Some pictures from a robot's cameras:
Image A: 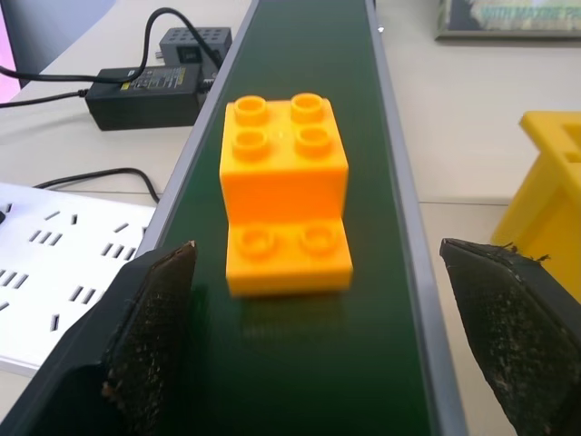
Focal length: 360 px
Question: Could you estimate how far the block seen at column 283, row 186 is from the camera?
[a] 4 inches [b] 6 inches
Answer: a

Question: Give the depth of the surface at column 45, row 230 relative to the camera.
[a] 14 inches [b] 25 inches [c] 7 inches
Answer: c

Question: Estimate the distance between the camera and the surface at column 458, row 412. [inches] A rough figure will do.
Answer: 3 inches

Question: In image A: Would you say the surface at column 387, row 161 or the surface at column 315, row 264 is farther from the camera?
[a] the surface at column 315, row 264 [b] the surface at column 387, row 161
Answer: b

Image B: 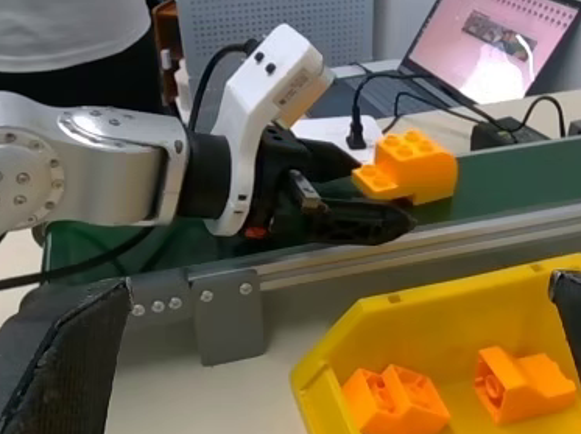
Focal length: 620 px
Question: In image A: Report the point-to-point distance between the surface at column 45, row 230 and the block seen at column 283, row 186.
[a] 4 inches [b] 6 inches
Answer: b

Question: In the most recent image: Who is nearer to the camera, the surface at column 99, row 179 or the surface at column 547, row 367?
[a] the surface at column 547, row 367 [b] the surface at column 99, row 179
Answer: b

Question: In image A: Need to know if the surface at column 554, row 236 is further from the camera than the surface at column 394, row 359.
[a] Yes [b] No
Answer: a

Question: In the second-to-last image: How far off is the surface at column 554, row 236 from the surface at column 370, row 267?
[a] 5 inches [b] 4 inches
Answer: b

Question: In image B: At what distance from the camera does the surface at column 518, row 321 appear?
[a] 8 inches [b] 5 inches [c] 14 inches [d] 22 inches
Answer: c

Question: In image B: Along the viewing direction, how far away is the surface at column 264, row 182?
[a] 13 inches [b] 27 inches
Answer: a

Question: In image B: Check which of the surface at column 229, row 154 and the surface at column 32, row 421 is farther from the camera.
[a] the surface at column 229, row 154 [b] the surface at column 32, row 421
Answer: a

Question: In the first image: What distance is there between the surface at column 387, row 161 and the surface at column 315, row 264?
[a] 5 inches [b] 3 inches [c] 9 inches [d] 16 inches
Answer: b

